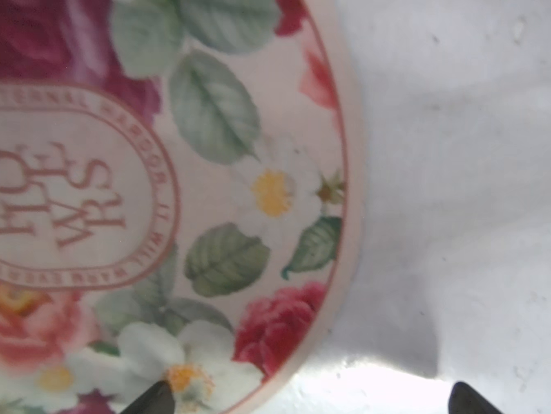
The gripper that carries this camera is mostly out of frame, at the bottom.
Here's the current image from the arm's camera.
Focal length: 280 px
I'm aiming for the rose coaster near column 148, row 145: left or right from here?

left

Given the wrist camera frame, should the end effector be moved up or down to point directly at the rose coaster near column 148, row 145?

up

